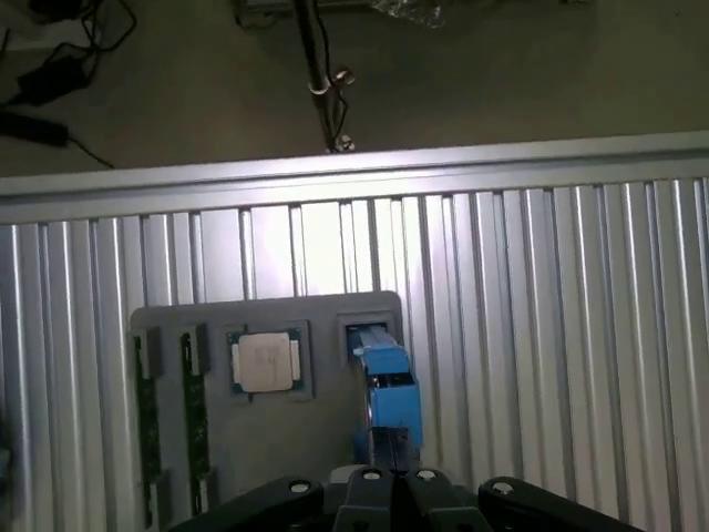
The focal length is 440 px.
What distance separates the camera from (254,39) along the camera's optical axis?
1.19 m

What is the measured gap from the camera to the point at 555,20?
3.884ft

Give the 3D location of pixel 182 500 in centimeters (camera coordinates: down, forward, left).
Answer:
(16.9, 31.8, 12.6)

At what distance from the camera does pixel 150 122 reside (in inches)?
46.47

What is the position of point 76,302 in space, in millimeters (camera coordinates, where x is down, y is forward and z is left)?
(24, 336, 215)

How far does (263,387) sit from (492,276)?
19.1 cm

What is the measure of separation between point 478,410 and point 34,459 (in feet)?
1.12

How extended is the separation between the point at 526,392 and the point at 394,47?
3.554 feet

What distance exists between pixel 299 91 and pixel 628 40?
2.998ft

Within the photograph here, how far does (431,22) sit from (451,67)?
12.2 centimetres

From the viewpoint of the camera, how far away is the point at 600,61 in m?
1.18

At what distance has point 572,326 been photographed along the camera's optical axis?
0.34 meters

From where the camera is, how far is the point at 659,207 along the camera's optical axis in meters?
0.34

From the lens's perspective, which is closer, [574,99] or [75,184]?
[75,184]

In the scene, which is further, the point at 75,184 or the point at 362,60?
the point at 362,60

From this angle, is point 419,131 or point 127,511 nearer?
point 127,511

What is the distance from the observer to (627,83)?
1.17 metres

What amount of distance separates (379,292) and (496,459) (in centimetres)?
15.7

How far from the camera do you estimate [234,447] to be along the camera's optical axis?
1.058ft

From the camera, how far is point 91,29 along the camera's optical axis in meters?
1.15

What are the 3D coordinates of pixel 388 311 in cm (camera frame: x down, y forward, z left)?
(3.0, 32.2, -2.6)
